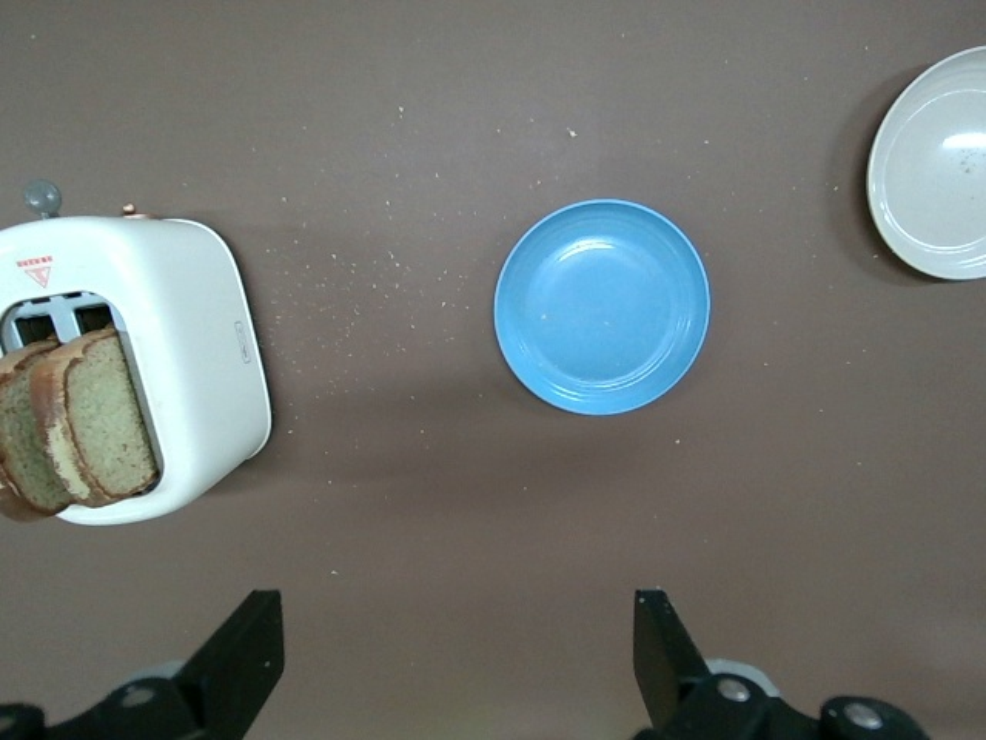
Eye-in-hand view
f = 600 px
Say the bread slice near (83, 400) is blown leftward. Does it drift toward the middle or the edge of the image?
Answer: The edge.
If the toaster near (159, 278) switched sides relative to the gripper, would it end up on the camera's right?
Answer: Yes.
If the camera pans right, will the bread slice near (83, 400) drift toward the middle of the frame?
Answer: No.
